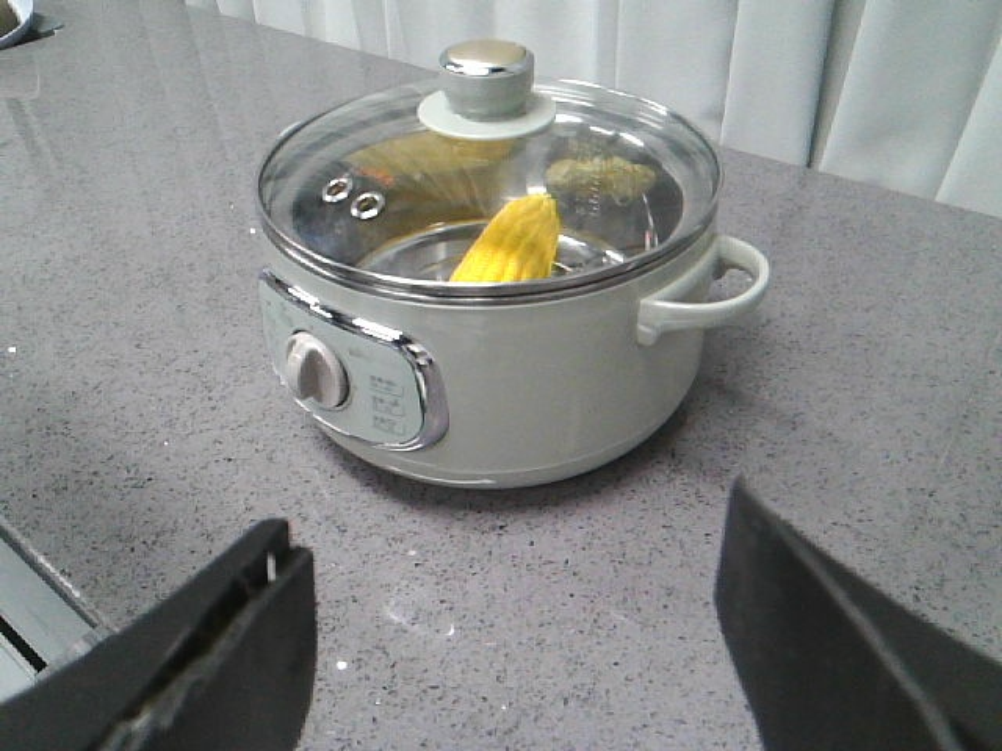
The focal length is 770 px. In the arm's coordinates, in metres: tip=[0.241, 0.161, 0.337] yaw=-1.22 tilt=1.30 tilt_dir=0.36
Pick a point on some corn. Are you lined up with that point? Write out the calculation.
Corn: at (512, 249)
Spot straight below the gripper: below the image
Offset right in the image ≈ 0.001 m
Offset up in the image ≈ 0.313 m
Image right, in the arm's axes = (cos(yaw), sin(yaw)) = (cos(-1.22), sin(-1.22)) = (0.344, -0.939)
Image up, in the arm's axes = (-sin(yaw), cos(yaw)) = (0.939, 0.344)
Move = offset right × image right + offset up × image up = 0.001 × (0.344, -0.939) + 0.313 × (0.939, 0.344) = (0.294, 0.107) m
New position = tip + move = (0.241, 0.161) + (0.294, 0.107) = (0.535, 0.268) m
Distance to move = √(0.294² + 0.107²) = 0.313 m
Lined up (within 0.02 m)? 0.313 ≥ 0.02, so no
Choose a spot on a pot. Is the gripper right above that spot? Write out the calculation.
Pot: at (489, 384)
Spot straight below the gripper: below the image
Offset right in the image ≈ -0.011 m
Offset up in the image ≈ 0.194 m
Image right, in the arm's axes = (cos(yaw), sin(yaw)) = (cos(-1.22), sin(-1.22)) = (0.344, -0.939)
Image up, in the arm's axes = (-sin(yaw), cos(yaw)) = (0.939, 0.344)
Move = offset right × image right + offset up × image up = -0.011 × (0.344, -0.939) + 0.194 × (0.939, 0.344) = (0.178, 0.077) m
New position = tip + move = (0.241, 0.161) + (0.178, 0.077) = (0.419, 0.238) m
Distance to move = √(0.178² + 0.077²) = 0.194 m
Lined up (within 0.02 m)? 0.194 ≥ 0.02, so no
